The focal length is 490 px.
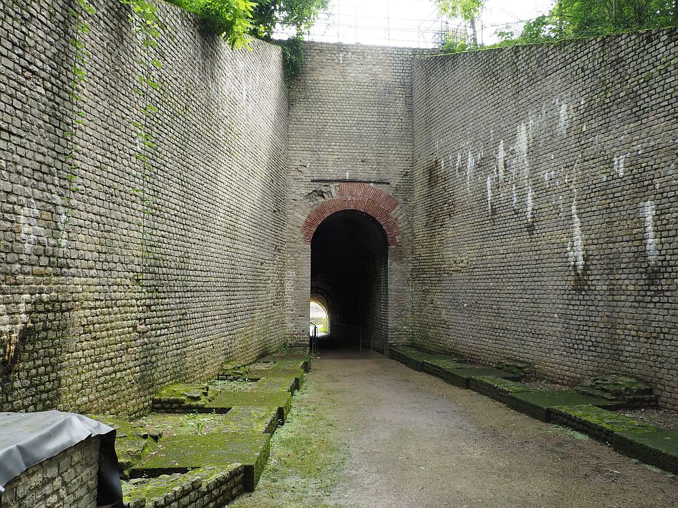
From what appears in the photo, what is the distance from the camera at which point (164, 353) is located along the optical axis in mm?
7301

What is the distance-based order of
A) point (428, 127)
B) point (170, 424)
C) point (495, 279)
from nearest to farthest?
point (170, 424) → point (495, 279) → point (428, 127)

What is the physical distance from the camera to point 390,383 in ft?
34.7

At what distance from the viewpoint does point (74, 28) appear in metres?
5.20

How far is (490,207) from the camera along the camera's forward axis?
10.9 m

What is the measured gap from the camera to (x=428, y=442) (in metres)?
6.27

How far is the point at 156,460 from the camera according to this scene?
471cm

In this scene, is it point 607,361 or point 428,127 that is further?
point 428,127

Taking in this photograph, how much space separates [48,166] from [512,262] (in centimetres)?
843

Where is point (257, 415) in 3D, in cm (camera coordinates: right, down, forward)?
(-108, 214, 641)

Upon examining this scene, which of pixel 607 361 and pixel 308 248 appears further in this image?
pixel 308 248

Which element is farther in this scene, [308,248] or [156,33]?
[308,248]

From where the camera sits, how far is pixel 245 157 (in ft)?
36.3

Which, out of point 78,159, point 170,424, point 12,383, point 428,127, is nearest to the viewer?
point 12,383

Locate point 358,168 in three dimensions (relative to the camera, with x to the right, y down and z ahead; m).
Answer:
(0.59, -2.59, 14.74)

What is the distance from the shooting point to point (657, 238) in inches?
279

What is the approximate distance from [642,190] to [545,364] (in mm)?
3589

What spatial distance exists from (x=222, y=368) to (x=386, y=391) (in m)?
3.27

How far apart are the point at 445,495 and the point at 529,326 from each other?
226 inches

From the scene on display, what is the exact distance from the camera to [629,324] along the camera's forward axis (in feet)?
24.4

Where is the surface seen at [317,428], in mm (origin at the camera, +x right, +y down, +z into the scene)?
(-301, 2463, 6844)

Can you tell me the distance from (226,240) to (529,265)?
6122 millimetres

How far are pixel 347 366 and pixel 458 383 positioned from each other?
12.4ft
